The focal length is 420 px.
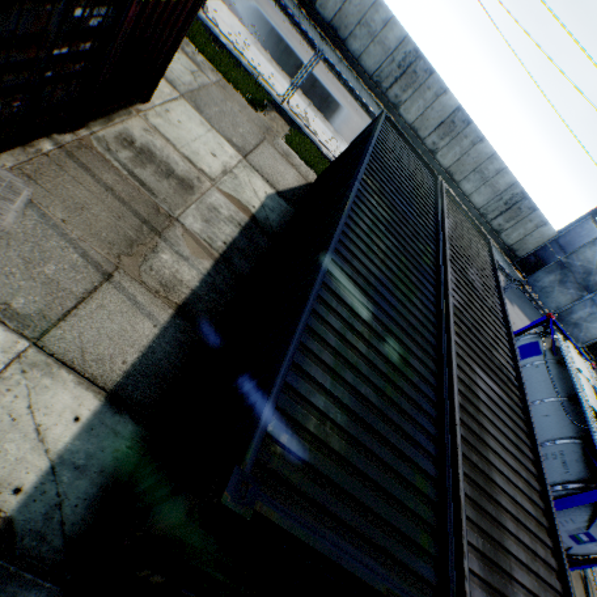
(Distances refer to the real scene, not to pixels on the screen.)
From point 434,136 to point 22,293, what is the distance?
27.0 m

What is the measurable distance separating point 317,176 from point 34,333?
1120cm

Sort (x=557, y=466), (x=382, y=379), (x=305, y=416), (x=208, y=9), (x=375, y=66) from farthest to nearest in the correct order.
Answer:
(x=375, y=66), (x=208, y=9), (x=557, y=466), (x=382, y=379), (x=305, y=416)

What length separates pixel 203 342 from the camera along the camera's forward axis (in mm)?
7285

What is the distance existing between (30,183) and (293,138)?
9645 mm

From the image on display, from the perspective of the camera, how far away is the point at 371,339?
5252 millimetres

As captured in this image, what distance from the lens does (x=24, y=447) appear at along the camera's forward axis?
4.71 m

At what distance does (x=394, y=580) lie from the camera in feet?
10.9

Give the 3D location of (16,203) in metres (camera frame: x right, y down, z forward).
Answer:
(-4.09, -1.34, 6.45)

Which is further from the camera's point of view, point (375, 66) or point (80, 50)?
point (375, 66)

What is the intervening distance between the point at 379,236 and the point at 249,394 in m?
4.31

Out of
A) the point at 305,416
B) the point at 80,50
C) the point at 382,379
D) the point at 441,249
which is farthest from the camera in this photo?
the point at 441,249

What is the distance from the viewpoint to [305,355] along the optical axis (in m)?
4.25

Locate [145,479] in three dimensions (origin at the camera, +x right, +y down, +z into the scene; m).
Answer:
(-1.77, 2.13, 4.75)

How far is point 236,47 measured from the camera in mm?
15212

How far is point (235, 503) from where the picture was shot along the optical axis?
8.78 feet

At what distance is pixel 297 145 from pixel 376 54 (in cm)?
1512

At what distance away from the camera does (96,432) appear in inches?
208

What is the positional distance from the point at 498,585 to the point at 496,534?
638 mm

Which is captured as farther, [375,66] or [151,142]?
[375,66]

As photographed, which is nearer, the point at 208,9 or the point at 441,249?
the point at 441,249

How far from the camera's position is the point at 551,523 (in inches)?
228

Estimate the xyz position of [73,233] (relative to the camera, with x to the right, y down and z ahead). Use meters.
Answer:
(-3.48, -0.96, 6.81)
